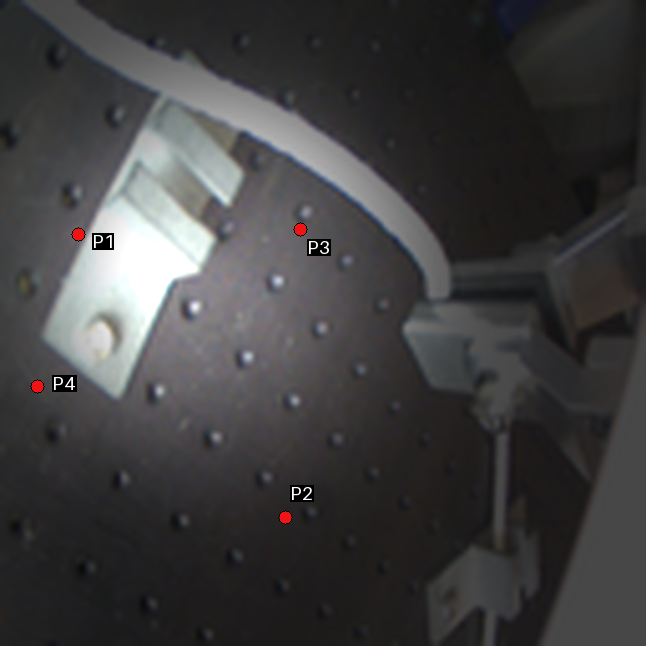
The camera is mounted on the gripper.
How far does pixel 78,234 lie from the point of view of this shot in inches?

The depth is 6.2 inches.

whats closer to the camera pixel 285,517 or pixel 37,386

Pixel 37,386 is closest.

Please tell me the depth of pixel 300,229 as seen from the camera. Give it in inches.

About 8.2 inches.

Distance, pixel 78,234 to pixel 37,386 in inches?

That's roughly 1.5 inches.

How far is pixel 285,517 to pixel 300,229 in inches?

About 3.3 inches, straight-line.

